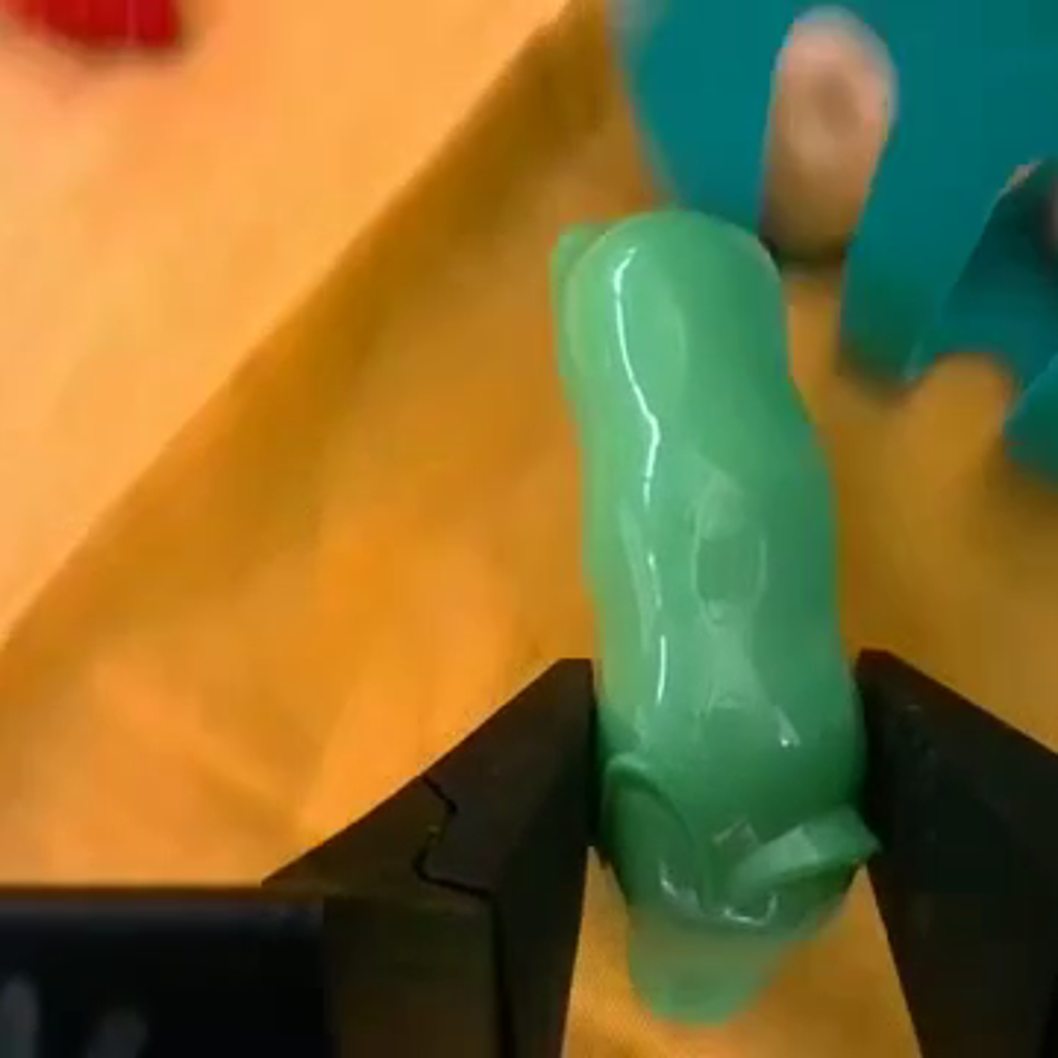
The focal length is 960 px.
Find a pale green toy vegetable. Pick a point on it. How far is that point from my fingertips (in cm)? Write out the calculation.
Where the fingertips would meet: pixel (702, 707), depth ≈ 11.0 cm
Pale green toy vegetable: pixel (709, 621), depth ≈ 9.2 cm
Ahead = object depth - fingertip depth = 9.2 - 11.0 = -1.8 cm
Right of the fingertips ≈ -0.1 cm
Down from the fingertips ≈ -1.1 cm
Total distance = √(ahead² + right² + down²) = √((-1.8)² + (-0.1)² + (-1.1)²) = 2.1 cm
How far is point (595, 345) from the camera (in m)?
0.106
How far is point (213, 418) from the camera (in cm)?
14.2
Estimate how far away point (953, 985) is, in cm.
7.0
